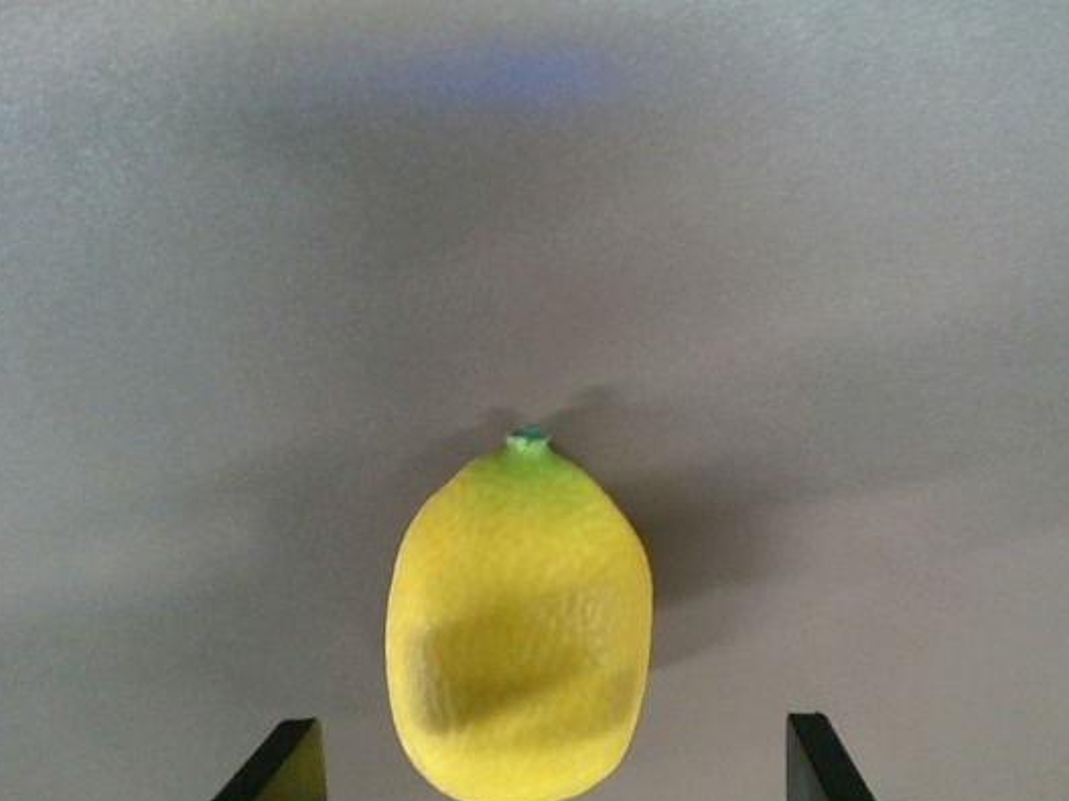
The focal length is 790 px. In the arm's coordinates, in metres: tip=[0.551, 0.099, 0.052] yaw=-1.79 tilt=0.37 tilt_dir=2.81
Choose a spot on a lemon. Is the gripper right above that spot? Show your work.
Lemon: at (520, 595)
Going straight down, the gripper lands at: (559, 709)
Error right in the picture ≈ -0.009 m
Error up in the picture ≈ 0.025 m
Picture right, in the arm's axes = (cos(yaw), sin(yaw)) = (cos(-1.79), sin(-1.79)) = (-0.217, -0.976)
Picture up, in the arm's axes = (-sin(yaw), cos(yaw)) = (0.976, -0.217)
Move = error right × picture right + error up × picture up = -0.009 × (-0.217, -0.976) + 0.025 × (0.976, -0.217) = (0.026, 0.003) m
Goal = tip + move = (0.551, 0.099) + (0.026, 0.003) = (0.577, 0.102) m
Distance to move = √(0.026² + 0.003²) = 0.026 m
Lined up (within 0.02 m)? 0.026 ≥ 0.02, so no
